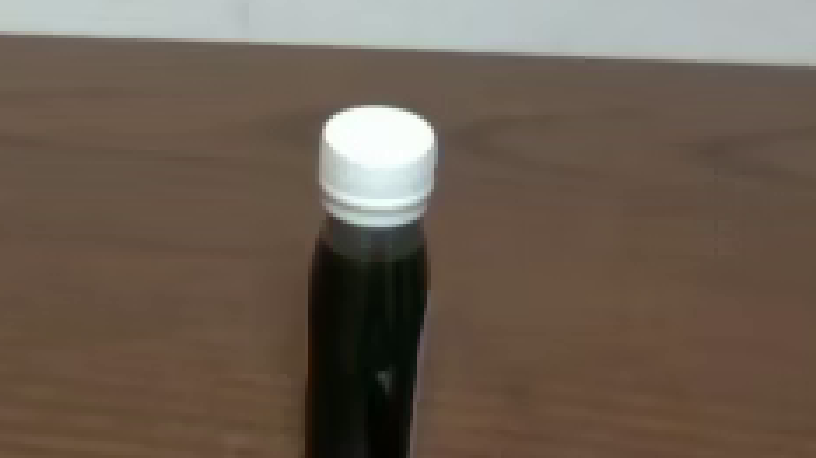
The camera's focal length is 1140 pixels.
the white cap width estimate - 0.028m
